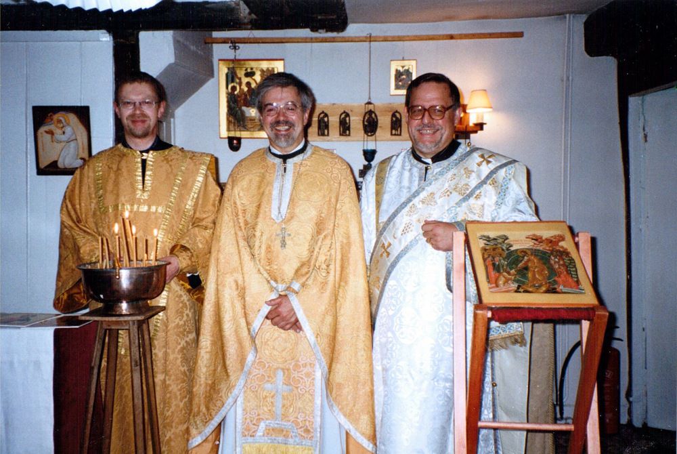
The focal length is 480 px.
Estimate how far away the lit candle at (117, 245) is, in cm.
203.1
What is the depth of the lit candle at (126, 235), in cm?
207.4
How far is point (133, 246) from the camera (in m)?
2.123
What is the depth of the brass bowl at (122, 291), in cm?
198.4
